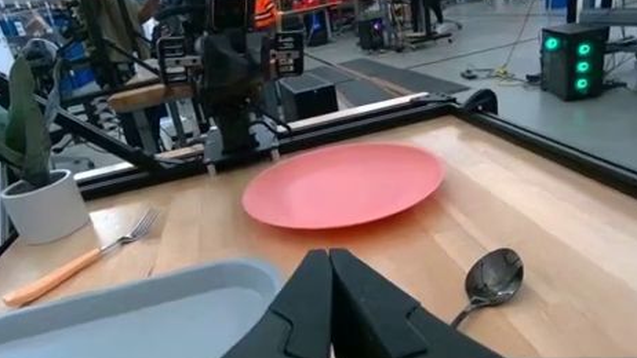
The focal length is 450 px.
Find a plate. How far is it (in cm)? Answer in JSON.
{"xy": [342, 185], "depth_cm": 59.5}
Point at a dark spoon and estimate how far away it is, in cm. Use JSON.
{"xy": [495, 274], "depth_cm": 34.8}
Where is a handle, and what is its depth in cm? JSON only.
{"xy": [26, 293], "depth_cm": 47.7}
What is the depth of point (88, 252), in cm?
54.2
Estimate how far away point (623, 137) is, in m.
2.438
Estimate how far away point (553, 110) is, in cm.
301.4
